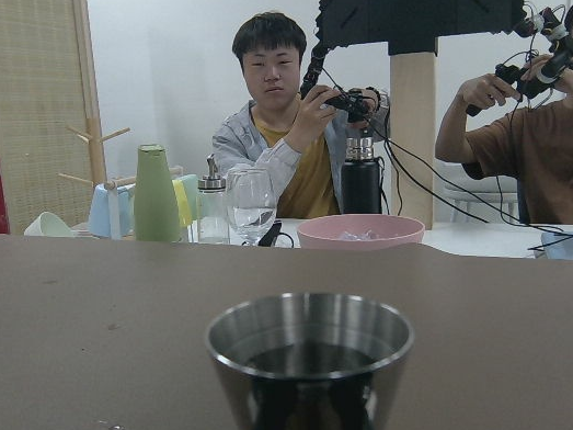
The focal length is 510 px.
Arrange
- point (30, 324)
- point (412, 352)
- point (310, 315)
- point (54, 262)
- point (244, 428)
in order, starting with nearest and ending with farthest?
point (244, 428)
point (310, 315)
point (412, 352)
point (30, 324)
point (54, 262)

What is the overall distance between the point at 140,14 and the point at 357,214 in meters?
2.289

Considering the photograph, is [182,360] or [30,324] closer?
[182,360]

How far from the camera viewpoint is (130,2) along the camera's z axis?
2709 millimetres

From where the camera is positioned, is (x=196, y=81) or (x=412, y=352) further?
(x=196, y=81)

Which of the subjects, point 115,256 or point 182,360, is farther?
point 115,256

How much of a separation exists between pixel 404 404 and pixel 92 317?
0.283m

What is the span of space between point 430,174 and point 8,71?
1.400 metres

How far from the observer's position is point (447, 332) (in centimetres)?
38.8

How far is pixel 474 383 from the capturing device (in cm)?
31.5

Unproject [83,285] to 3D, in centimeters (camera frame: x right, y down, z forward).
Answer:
(-21.6, 7.5, 53.8)

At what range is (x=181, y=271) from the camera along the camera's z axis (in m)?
0.575

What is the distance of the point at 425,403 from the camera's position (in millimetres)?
295

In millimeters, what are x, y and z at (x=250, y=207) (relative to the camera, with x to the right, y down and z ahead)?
(-51, -10, 723)

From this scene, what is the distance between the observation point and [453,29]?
109.4 cm

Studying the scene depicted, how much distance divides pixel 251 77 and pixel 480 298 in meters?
1.096

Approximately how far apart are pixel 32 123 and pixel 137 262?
1.408 metres

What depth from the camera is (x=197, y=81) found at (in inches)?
105.99

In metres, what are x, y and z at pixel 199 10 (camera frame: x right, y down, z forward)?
(-0.445, -1.051, 2.616)

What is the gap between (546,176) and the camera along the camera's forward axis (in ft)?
4.847

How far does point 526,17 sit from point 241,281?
3.026ft

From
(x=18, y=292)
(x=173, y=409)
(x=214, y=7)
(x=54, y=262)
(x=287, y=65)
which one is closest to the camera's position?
(x=173, y=409)

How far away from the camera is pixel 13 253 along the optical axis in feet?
2.247
